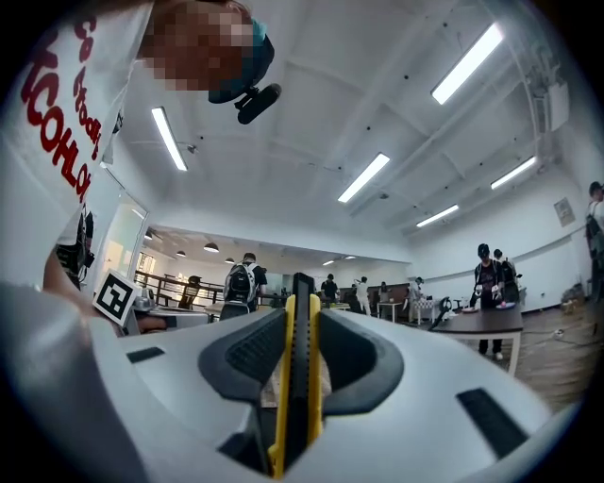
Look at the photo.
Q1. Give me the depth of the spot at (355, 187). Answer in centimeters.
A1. 216.5 centimeters.

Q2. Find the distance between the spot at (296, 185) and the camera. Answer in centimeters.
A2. 340.8 centimeters.

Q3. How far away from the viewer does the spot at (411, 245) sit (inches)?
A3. 169.3 inches.

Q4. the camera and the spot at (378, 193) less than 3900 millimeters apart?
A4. Yes.

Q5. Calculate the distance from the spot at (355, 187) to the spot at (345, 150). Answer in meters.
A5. 0.865 meters.

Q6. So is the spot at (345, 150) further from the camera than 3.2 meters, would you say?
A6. No.

